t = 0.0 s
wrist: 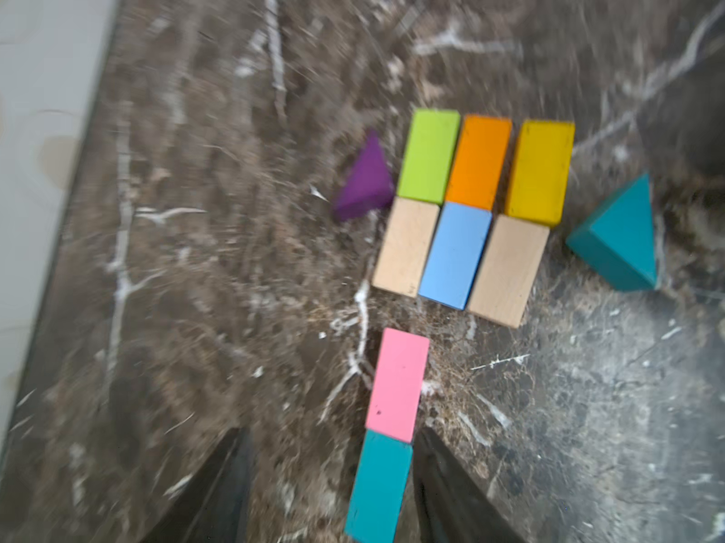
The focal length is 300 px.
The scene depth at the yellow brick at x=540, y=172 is 7.9 in.
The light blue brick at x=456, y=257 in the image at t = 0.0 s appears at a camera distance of 7.9 in.
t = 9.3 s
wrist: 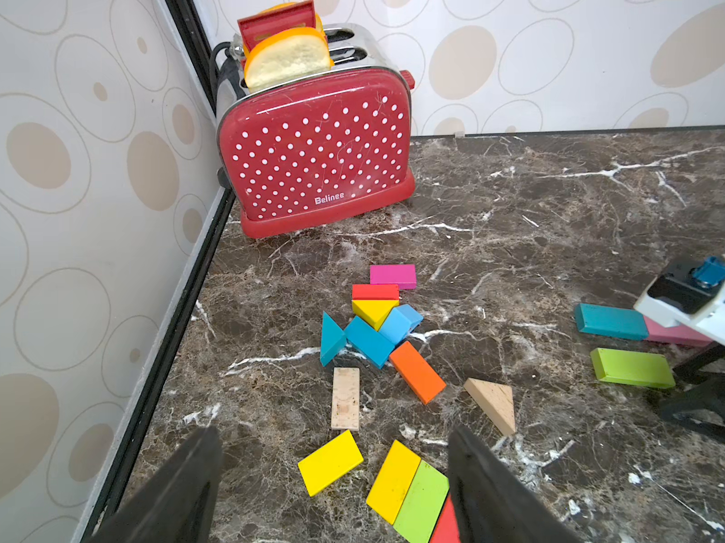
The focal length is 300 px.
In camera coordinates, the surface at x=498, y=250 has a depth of 17.5 in.
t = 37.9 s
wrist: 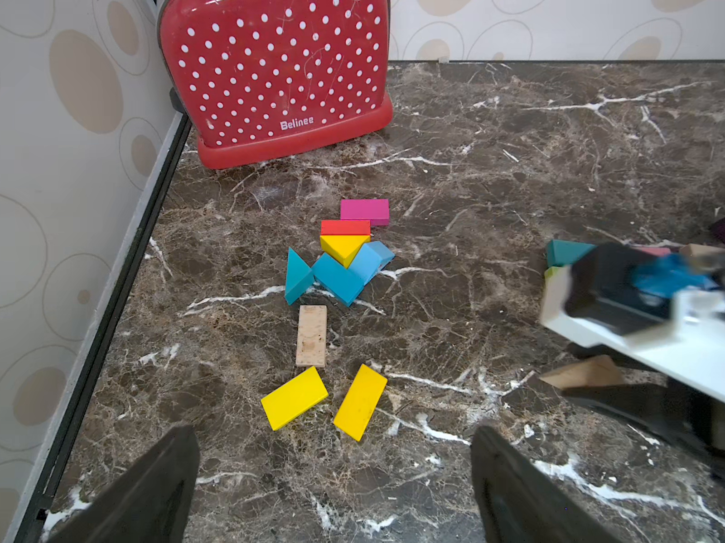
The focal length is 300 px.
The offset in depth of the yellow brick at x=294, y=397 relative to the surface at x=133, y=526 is 9.0 in.
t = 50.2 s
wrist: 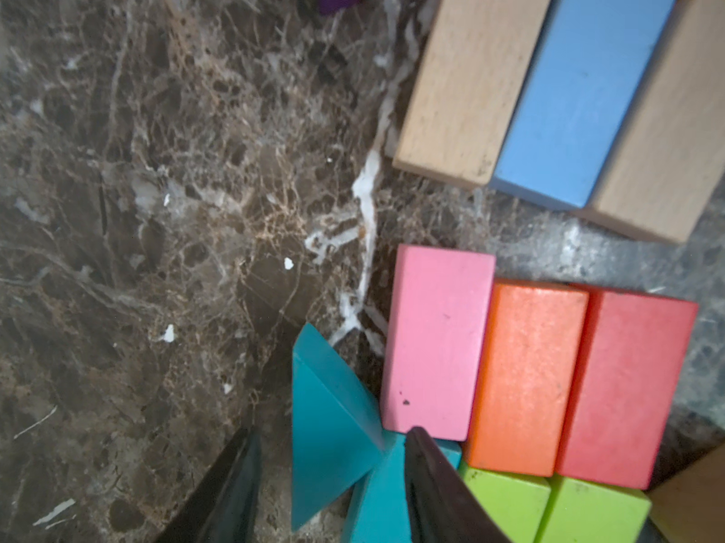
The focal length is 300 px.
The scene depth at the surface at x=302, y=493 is 3.6 in.
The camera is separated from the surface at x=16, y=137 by 4.1 in.
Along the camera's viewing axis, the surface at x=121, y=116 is 4.1 in out.
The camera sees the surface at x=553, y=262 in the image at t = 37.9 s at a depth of 14.2 in.
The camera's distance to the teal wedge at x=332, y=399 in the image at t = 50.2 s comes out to 3.5 in.
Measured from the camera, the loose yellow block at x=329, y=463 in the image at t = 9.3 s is 11.8 in away.
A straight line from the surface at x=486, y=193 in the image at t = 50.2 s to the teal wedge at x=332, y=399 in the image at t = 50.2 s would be 3.3 in long.
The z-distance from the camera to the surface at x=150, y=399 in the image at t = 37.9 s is 11.6 in.
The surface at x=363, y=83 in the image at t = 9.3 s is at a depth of 13.6 in.
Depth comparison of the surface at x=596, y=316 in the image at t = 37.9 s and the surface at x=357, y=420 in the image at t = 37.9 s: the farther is the surface at x=357, y=420 in the image at t = 37.9 s.
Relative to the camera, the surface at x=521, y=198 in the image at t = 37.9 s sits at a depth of 16.2 in.
